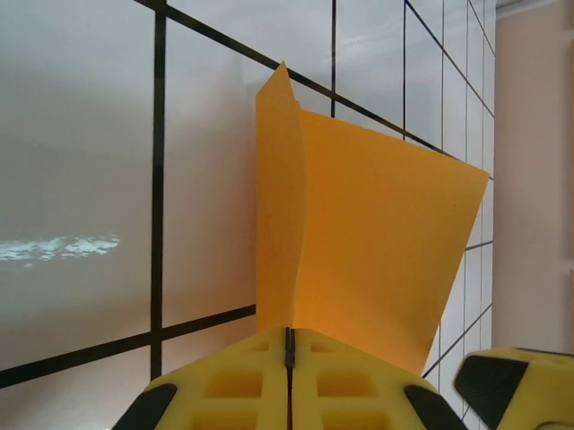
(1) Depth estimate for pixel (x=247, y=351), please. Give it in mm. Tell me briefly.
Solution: Around 77 mm.
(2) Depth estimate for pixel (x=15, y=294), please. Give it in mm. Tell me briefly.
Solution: Around 80 mm.
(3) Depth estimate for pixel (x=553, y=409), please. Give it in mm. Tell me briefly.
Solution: Around 126 mm.
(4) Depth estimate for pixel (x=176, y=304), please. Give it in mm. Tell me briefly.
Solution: Around 112 mm.
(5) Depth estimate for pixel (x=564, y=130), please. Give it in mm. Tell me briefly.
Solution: Around 541 mm.
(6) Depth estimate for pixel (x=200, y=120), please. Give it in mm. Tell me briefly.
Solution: Around 119 mm.
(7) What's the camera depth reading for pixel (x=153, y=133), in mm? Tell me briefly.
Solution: It's about 106 mm away.
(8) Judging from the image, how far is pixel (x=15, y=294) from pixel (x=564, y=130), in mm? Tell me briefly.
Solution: It comes to 691 mm.
